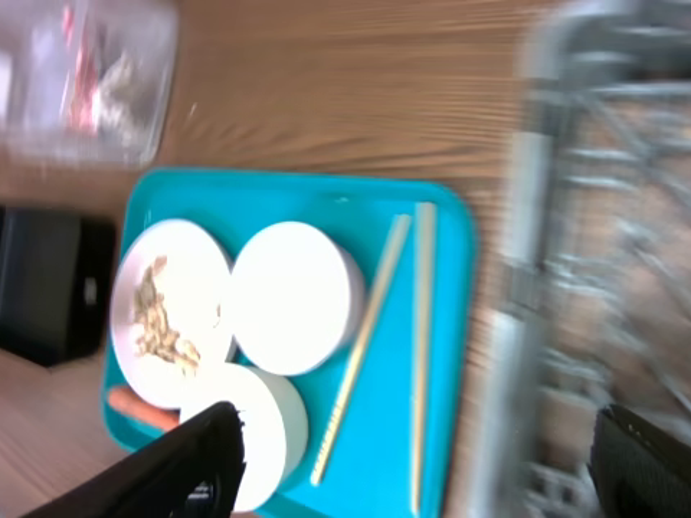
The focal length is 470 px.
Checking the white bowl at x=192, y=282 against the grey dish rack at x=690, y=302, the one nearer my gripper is the grey dish rack.
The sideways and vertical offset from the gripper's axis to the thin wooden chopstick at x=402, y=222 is 13 mm to the left and 62 mm down.
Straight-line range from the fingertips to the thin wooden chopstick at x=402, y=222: 294 mm.
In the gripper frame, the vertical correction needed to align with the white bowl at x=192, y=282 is 149 mm down.
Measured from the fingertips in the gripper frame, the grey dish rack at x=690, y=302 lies 168 mm to the right, 73 mm down and 178 mm forward.
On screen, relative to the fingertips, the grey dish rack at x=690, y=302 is higher.
